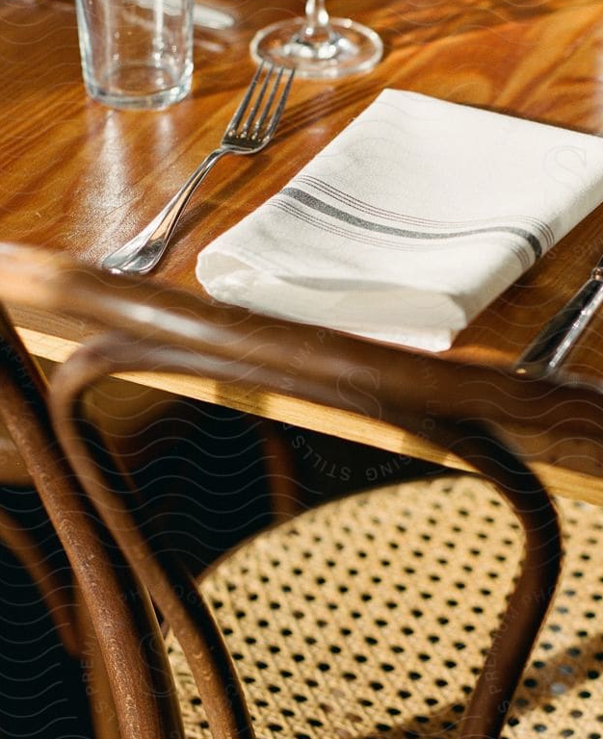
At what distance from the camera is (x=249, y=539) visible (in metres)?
1.18

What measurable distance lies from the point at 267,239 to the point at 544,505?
267mm

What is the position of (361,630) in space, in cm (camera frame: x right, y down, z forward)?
(4, 15, 110)

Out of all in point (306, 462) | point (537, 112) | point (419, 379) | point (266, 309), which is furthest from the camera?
point (306, 462)

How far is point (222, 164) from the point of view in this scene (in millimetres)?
1022

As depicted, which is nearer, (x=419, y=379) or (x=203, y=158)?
(x=419, y=379)

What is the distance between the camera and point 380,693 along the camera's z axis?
106cm

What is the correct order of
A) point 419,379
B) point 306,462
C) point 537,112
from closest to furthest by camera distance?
point 419,379 < point 537,112 < point 306,462

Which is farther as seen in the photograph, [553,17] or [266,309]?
[553,17]

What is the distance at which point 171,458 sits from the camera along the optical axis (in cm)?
164

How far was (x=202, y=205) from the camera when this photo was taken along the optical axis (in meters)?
0.98

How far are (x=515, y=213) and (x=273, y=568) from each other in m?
0.33

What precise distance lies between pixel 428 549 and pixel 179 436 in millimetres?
439

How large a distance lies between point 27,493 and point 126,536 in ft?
1.86

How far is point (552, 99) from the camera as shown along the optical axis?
3.49 ft

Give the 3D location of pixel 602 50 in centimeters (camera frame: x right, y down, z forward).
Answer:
(18, -19, 112)

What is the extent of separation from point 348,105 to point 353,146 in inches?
3.3

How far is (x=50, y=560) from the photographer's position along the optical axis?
144 cm

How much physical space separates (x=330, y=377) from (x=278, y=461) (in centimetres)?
82

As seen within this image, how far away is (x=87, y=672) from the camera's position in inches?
53.3

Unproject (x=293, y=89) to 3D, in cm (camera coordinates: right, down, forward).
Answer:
(0, -16, 110)

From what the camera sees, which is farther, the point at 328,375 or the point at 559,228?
the point at 559,228

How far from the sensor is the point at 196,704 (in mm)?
1073
